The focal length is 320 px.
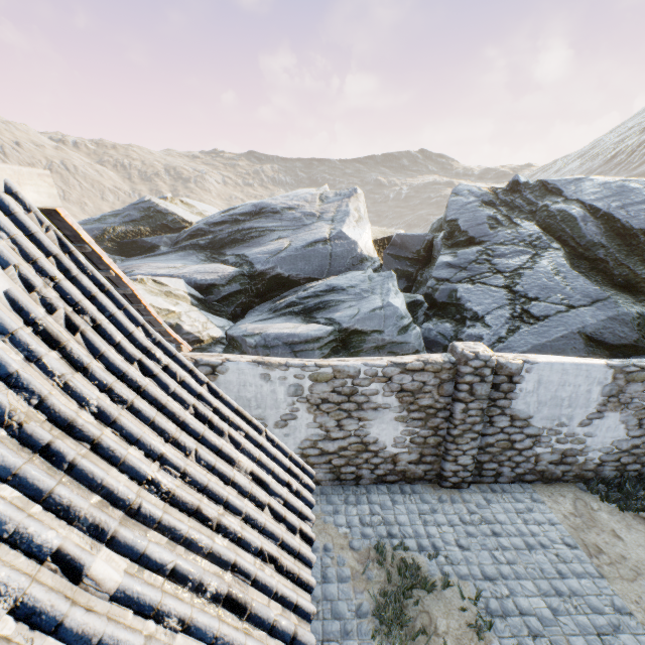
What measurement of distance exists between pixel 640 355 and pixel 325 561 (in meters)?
9.91

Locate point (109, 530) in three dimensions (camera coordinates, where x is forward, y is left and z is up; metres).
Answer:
(1.74, 1.15, -1.12)

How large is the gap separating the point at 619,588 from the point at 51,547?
790 cm

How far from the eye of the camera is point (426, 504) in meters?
6.74

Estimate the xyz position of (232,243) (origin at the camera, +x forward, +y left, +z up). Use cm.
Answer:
(1844, 516, 452)

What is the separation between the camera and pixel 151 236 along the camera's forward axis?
22297 millimetres

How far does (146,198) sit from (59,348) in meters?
24.4

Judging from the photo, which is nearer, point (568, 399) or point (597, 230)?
point (568, 399)

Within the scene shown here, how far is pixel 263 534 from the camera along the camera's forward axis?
8.24 ft

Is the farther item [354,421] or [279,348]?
[279,348]

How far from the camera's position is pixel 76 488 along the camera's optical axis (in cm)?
178

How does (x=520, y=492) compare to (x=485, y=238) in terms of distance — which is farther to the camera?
(x=485, y=238)

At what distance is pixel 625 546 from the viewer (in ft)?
19.5

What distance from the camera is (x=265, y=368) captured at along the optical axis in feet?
20.5

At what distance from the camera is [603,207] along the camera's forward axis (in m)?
11.5

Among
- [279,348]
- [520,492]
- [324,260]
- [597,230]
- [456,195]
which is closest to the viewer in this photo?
[520,492]

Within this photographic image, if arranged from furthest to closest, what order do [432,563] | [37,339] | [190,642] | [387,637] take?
[432,563]
[387,637]
[37,339]
[190,642]

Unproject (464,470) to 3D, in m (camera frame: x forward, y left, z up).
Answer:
(6.98, -3.06, -3.19)

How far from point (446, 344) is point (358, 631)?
787 centimetres

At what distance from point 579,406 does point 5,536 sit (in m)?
8.60

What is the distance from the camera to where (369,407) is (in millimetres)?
6578

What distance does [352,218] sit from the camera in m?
16.9

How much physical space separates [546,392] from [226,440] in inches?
258
